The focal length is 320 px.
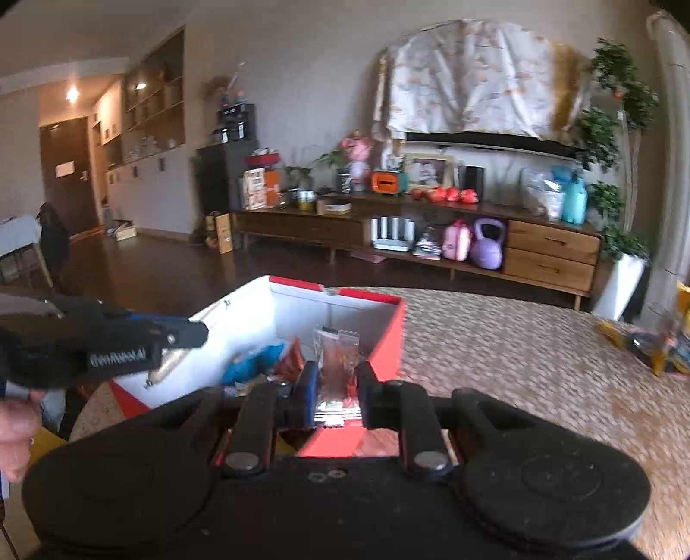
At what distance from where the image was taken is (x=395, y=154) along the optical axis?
5.902 feet

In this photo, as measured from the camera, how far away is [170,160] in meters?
2.687

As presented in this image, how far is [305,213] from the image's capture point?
2.064 metres

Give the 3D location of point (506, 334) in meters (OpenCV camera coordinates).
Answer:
(0.277, 0.067, 0.477)

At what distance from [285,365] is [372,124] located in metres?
1.994

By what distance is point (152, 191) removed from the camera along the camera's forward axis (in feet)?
10.020

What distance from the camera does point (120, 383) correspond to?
0.810ft

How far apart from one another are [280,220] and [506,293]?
5.071ft

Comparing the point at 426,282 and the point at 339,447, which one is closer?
the point at 339,447

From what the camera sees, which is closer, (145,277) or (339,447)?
(339,447)

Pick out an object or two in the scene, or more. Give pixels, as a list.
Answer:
- clear silvery packet (337, 358)

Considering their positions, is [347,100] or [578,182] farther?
[347,100]

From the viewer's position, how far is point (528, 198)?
1.387 meters

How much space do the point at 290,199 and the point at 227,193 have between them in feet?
1.763

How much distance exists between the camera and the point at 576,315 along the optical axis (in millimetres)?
509

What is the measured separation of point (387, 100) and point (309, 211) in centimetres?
89.5

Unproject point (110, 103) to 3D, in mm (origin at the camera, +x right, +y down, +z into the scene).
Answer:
(-3307, -2751, 3138)

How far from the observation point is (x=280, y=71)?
2054mm
